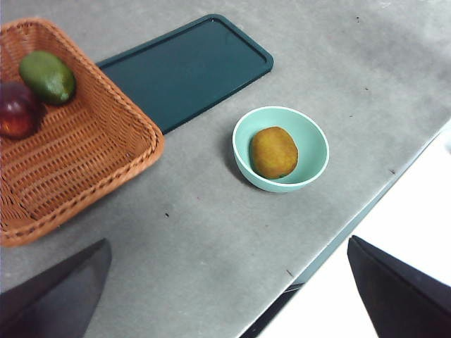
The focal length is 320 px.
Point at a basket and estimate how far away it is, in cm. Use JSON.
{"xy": [96, 141], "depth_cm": 41.1}
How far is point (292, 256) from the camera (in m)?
0.374
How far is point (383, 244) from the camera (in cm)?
39.9
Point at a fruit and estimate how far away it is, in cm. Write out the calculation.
Pixel: (273, 147)
Endpoints: (270, 127), (278, 177)
Span in pixels = √((278 - 270)² + (177 - 127)²) = 51 px
Actual span ≈ 6.7 cm
Distance = focal length × actual span / span in pixels = 320 × 6.7 / 51 = 42.0 cm
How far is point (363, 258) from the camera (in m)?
0.108
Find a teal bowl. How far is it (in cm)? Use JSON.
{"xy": [309, 137], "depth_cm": 42.4}
